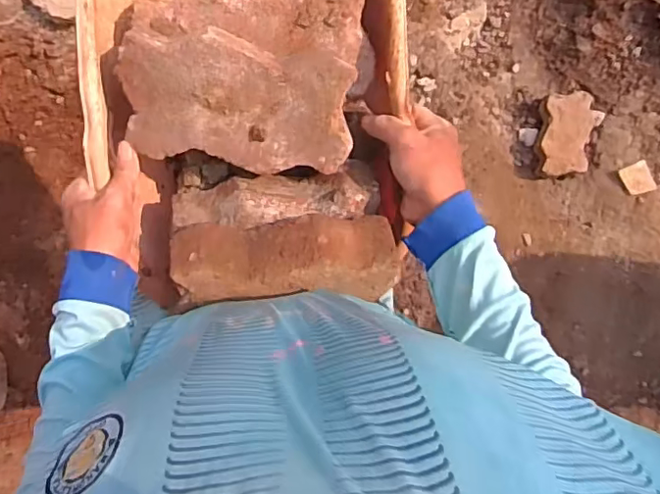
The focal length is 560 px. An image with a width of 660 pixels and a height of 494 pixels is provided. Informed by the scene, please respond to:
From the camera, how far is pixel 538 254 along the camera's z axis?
1547 mm

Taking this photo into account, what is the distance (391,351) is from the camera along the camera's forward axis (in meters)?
0.310

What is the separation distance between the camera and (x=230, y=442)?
10.27 inches

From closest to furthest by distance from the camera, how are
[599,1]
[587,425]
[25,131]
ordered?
[587,425], [25,131], [599,1]

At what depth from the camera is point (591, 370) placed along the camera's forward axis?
5.190 ft

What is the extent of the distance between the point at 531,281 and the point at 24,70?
1.358m

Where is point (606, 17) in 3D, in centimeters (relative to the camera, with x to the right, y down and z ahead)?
(67.0, -56.3, 142.5)

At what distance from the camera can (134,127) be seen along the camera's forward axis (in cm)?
49.0

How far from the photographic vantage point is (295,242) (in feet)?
1.637

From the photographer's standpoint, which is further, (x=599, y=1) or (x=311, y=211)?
(x=599, y=1)

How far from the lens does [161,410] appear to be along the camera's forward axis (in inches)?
11.03

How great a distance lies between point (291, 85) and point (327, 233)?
0.134m

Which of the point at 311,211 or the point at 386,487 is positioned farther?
the point at 311,211

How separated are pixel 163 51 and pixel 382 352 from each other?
31.6 centimetres

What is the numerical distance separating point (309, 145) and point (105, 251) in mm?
203

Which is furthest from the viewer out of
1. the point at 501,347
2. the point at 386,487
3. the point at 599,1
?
the point at 599,1

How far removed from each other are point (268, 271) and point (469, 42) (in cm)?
125.8

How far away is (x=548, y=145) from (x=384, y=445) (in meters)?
1.393

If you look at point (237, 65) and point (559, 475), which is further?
point (237, 65)

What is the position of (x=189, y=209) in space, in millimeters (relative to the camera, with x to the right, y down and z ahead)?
(-137, -37, 539)

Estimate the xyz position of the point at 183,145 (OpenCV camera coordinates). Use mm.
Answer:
(-135, -93, 505)

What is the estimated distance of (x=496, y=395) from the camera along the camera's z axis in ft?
0.930

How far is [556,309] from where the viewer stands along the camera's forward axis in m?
1.572
